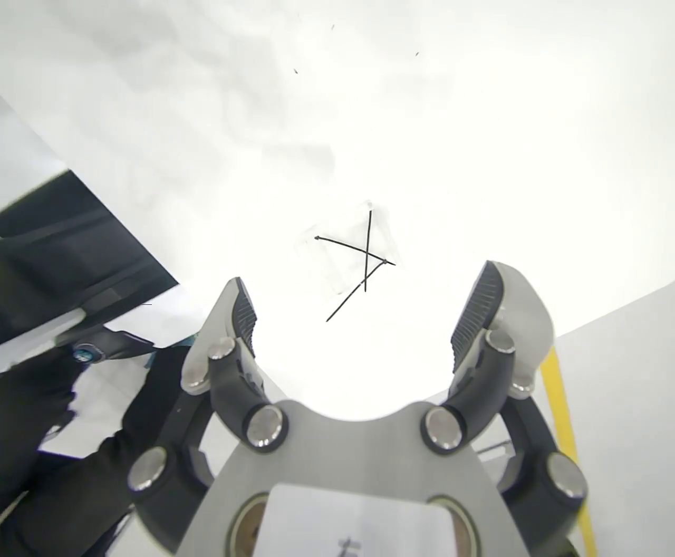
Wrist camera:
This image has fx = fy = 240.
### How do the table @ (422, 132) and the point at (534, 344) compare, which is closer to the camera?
point at (534, 344)

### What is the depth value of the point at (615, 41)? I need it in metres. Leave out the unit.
0.216

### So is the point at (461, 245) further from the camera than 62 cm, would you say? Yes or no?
No.

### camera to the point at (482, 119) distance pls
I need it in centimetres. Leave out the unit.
23.3

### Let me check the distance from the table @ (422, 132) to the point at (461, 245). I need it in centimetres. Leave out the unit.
13.3

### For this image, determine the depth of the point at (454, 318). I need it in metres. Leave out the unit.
0.318

